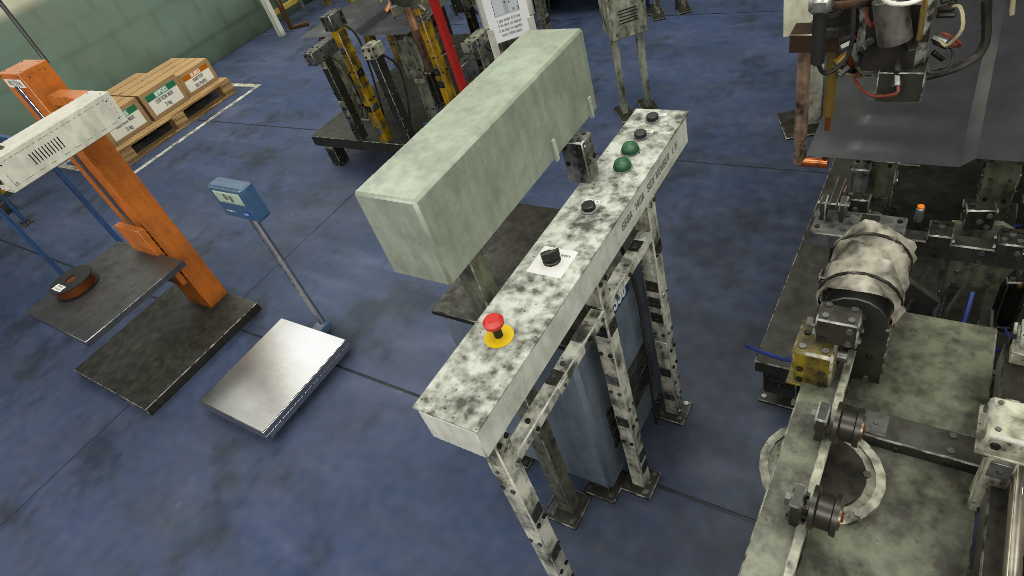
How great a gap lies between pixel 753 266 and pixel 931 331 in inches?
49.47

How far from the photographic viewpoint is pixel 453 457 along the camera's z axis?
226.5cm

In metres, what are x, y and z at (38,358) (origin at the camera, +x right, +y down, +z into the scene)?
(-2.585, 0.385, 3.441)

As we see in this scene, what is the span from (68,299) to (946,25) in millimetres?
3631

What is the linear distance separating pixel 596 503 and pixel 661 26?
11.756 ft

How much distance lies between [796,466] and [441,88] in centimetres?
275.9

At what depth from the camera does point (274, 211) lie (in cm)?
394.8

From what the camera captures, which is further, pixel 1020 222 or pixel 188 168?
pixel 188 168

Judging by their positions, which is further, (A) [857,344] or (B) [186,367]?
(B) [186,367]

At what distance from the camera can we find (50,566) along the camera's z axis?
2.385 metres

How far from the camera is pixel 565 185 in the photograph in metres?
3.318

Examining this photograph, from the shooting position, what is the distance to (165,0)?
6.116 meters

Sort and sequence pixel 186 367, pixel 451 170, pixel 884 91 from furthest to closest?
1. pixel 186 367
2. pixel 884 91
3. pixel 451 170

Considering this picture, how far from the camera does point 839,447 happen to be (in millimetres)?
1171

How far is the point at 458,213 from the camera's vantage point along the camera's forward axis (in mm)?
1151

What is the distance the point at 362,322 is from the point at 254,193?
31.91 inches

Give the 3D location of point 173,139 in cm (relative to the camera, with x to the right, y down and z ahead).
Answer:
(-286.4, -125.6, 533.1)

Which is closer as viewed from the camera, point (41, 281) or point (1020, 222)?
point (1020, 222)

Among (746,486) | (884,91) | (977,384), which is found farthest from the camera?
(746,486)

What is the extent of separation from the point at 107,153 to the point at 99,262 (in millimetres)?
643

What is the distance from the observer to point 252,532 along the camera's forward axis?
2.258 meters

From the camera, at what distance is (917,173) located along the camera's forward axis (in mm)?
2332

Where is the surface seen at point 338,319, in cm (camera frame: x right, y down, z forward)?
(-82.7, 15.0, 300.5)
